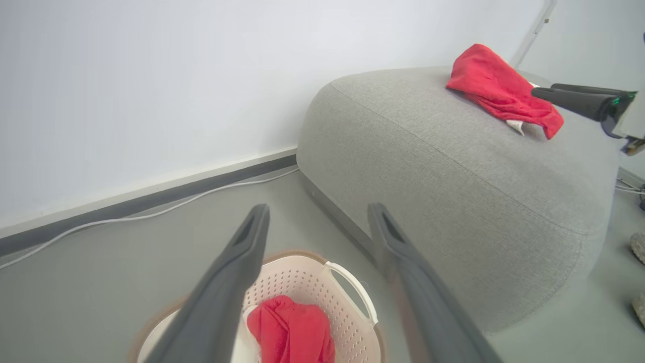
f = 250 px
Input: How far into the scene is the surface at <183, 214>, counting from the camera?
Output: 60.3 centimetres.
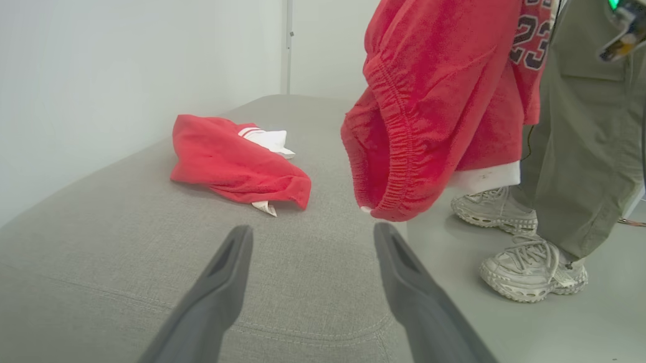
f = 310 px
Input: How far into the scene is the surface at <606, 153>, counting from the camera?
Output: 56.9 centimetres.
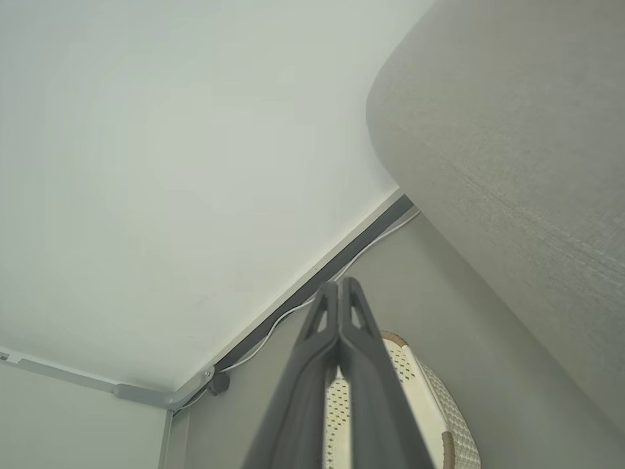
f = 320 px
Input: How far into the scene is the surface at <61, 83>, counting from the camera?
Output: 53.1 centimetres.
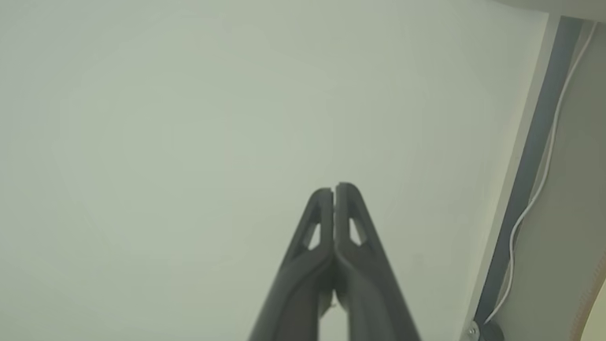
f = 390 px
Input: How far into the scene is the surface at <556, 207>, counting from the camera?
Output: 70.9 centimetres.
